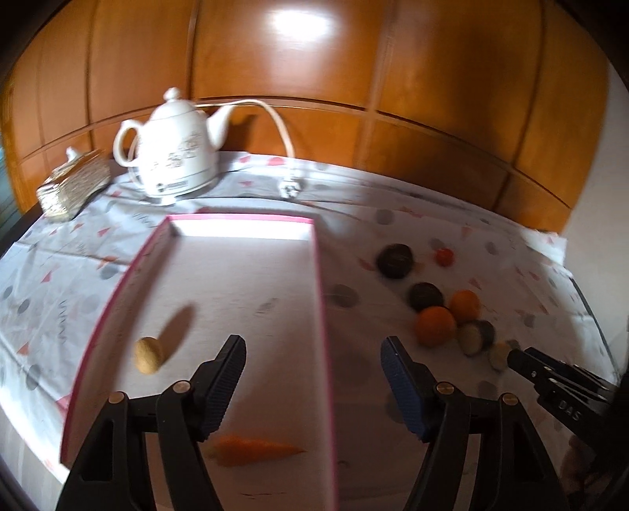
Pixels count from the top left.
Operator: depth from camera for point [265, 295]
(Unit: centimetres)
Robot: 22.3 centimetres.
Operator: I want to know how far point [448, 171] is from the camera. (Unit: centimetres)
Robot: Around 44.8 centimetres.
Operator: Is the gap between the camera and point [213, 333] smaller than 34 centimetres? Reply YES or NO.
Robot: YES
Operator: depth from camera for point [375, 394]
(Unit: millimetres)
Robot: It's about 166 millimetres away.
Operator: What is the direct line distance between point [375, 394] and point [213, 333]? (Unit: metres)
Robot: About 0.140 metres, straight-line.
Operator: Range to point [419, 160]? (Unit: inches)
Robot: Roughly 17.4 inches.
